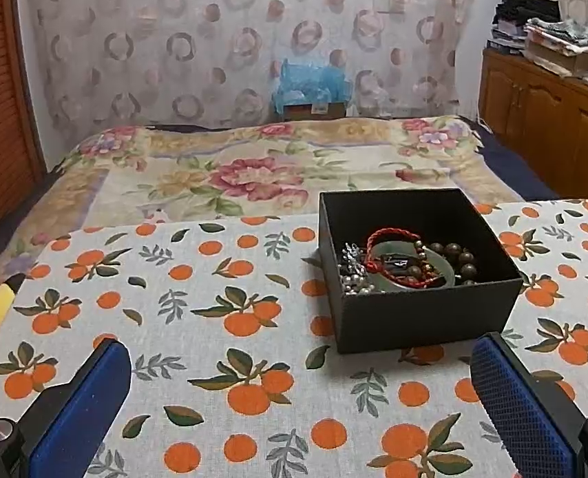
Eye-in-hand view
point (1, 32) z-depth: 87.5cm
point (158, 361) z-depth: 27.9cm
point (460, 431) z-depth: 22.8cm
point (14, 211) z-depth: 93.1cm
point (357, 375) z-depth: 26.9cm
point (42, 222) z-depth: 85.3cm
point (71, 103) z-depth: 194.3cm
